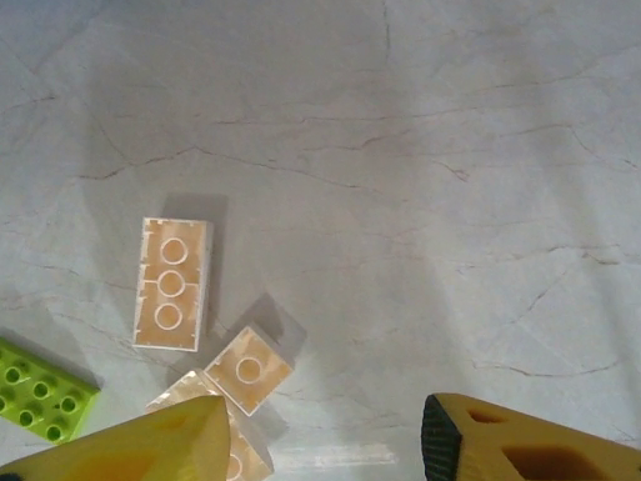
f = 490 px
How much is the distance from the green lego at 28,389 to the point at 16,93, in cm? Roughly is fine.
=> My estimate is 16 cm.
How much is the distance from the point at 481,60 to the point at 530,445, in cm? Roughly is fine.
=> My estimate is 24 cm.
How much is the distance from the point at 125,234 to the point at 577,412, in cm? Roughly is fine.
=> My estimate is 26 cm.
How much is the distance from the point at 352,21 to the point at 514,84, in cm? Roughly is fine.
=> My estimate is 9 cm.
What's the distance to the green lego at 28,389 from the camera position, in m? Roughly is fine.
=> Roughly 0.25 m from the viewpoint.
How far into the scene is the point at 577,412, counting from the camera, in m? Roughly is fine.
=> I'd estimate 0.26 m.
